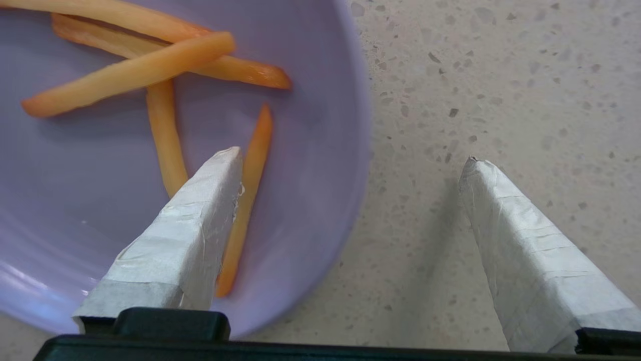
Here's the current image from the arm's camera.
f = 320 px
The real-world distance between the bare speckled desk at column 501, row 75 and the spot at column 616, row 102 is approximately 4.4 centimetres.
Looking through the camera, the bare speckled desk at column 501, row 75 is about 11.6 centimetres away.
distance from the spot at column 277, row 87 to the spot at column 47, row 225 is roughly 12.5 centimetres
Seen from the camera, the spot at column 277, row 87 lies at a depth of 12.3 centimetres.
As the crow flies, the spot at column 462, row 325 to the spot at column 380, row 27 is 14.4 centimetres.
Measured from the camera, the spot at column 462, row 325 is 16.1 centimetres away.
